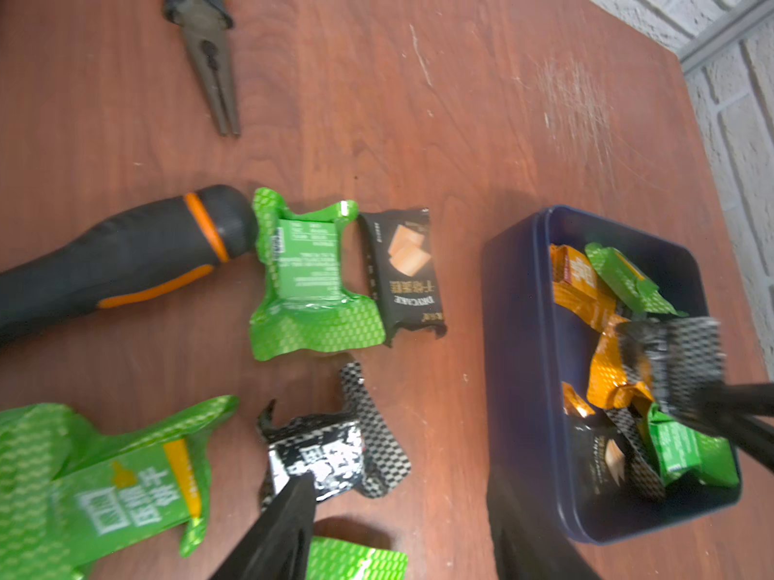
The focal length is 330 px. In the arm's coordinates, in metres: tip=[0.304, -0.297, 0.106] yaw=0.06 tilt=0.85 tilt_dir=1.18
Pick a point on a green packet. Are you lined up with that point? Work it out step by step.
Green packet: pixel (312, 315)
Going straight down, the gripper lands at: (340, 450)
Gap right in the picture: about -0.017 m
Gap up in the picture: about 0.061 m
Picture right, in the arm's axes = (cos(yaw), sin(yaw)) = (cos(0.06), sin(0.06)) = (0.998, 0.060)
Picture up, in the arm's axes = (-sin(yaw), cos(yaw)) = (-0.060, 0.998)
Move = gap right * picture right + gap up * picture up = -0.017 * (0.998, 0.060) + 0.061 * (-0.060, 0.998) = (-0.021, 0.060) m
Goal = tip + move = (0.304, -0.297) + (-0.021, 0.060) = (0.283, -0.237) m
Length of the move = sqrt((-0.021)^2 + 0.060^2) = 0.064 m
Lined up (within 0.02 m)? 0.064 >= 0.02, so no
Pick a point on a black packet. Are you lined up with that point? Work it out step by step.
Black packet: pixel (396, 230)
Going straight down, the gripper lands at: (340, 450)
Gap right in the picture: about 0.032 m
Gap up in the picture: about 0.118 m
Picture right, in the arm's axes = (cos(yaw), sin(yaw)) = (cos(0.06), sin(0.06)) = (0.998, 0.060)
Picture up, in the arm's axes = (-sin(yaw), cos(yaw)) = (-0.060, 0.998)
Move = gap right * picture right + gap up * picture up = 0.032 * (0.998, 0.060) + 0.118 * (-0.060, 0.998) = (0.025, 0.120) m
Goal = tip + move = (0.304, -0.297) + (0.025, 0.120) = (0.329, -0.177) m
Length of the move = sqrt(0.025^2 + 0.120^2) = 0.123 m
Lined up (within 0.02 m)? 0.123 >= 0.02, so no
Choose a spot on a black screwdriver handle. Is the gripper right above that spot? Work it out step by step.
Black screwdriver handle: pixel (161, 244)
Going straight down, the gripper lands at: (340, 450)
Gap right in the picture: about -0.081 m
Gap up in the picture: about 0.079 m
Picture right, in the arm's axes = (cos(yaw), sin(yaw)) = (cos(0.06), sin(0.06)) = (0.998, 0.060)
Picture up, in the arm's axes = (-sin(yaw), cos(yaw)) = (-0.060, 0.998)
Move = gap right * picture right + gap up * picture up = -0.081 * (0.998, 0.060) + 0.079 * (-0.060, 0.998) = (-0.086, 0.074) m
Goal = tip + move = (0.304, -0.297) + (-0.086, 0.074) = (0.218, -0.223) m
Length of the move = sqrt((-0.086)^2 + 0.074^2) = 0.113 m
Lined up (within 0.02 m)? 0.113 >= 0.02, so no
